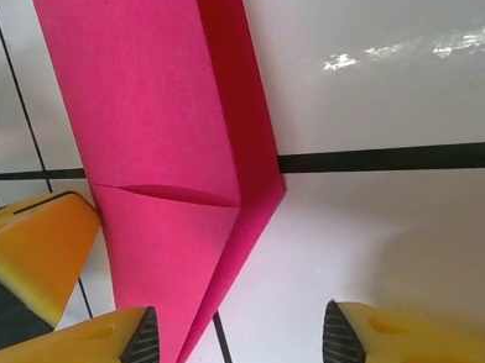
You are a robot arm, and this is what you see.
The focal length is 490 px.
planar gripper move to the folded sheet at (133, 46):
26mm to the left; 42mm up.
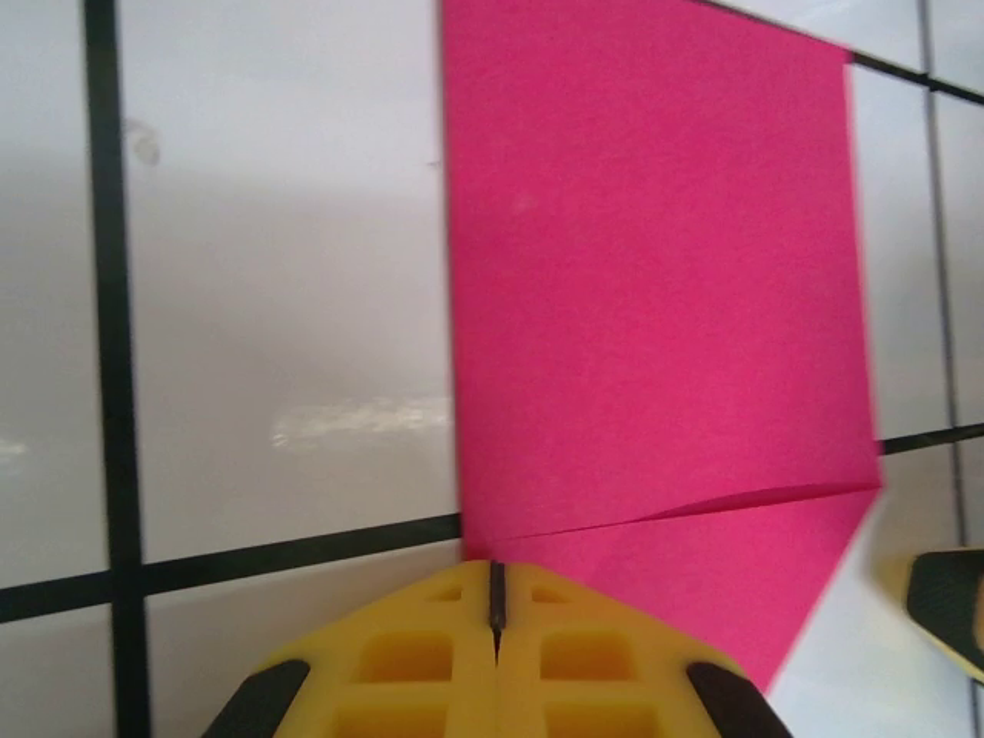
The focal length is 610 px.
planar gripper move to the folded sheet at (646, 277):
29mm to the right; 37mm up.
